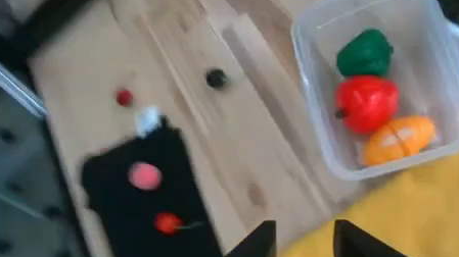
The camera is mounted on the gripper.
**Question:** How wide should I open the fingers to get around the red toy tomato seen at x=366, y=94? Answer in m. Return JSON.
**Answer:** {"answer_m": 0.059}

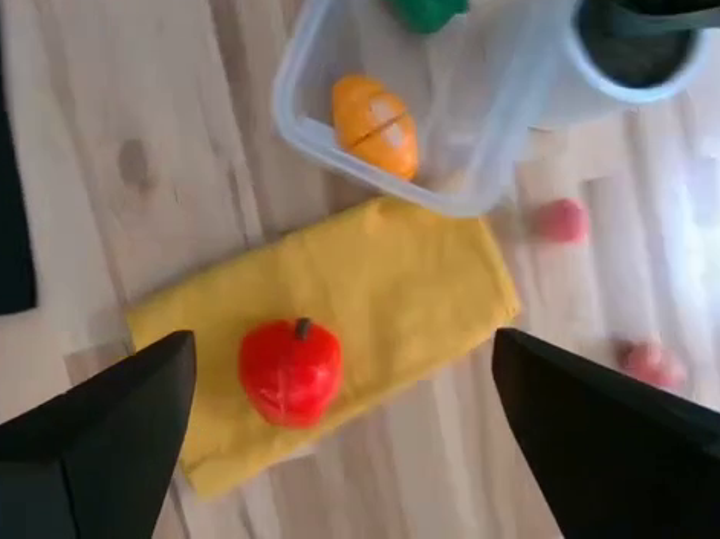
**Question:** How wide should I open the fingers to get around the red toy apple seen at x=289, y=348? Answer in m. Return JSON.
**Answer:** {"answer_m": 0.056}

